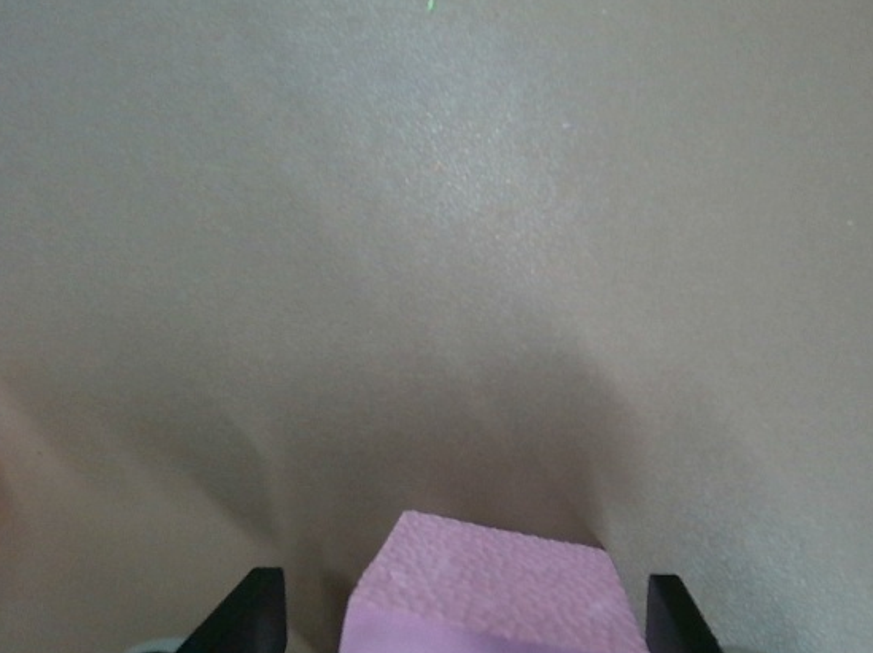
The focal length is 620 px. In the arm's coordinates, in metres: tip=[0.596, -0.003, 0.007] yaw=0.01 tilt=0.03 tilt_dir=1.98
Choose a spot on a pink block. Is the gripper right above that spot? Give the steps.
Pink block: at (493, 626)
Spot straight below the gripper: (467, 605)
Gap right in the image ~ 0.008 m
Gap up in the image ~ 0.015 m, after correcting for the viewing angle (in raw pixels, the point is below the landing spot)
Image right, in the arm's axes = (cos(yaw), sin(yaw)) = (cos(0.01), sin(0.01)) = (1.000, 0.010)
Image up, in the arm's axes = (-sin(yaw), cos(yaw)) = (-0.010, 1.000)
Move = gap right * image right + gap up * image up = 0.008 * (1.000, 0.010) + 0.015 * (-0.010, 1.000) = (0.008, 0.015) m
New position = tip + move = (0.596, -0.003) + (0.008, 0.015) = (0.604, 0.012) m
Distance to move = sqrt(0.008**2 + 0.015**2) = 0.017 m
Lined up (within 0.02 m)? 0.017 < 0.02, so yes
